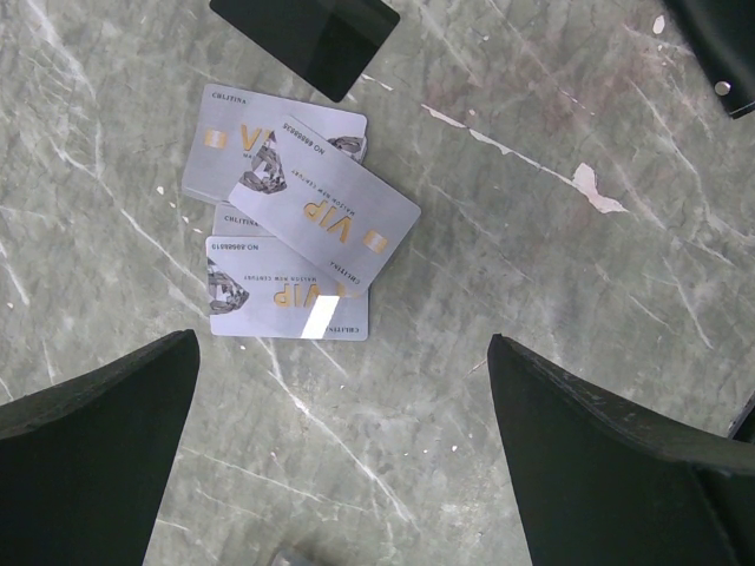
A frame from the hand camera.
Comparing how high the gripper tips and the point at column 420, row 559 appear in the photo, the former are higher.
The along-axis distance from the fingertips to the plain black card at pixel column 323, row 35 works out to 18cm.
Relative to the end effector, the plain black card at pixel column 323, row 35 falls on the left.
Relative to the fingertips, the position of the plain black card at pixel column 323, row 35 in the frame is higher.
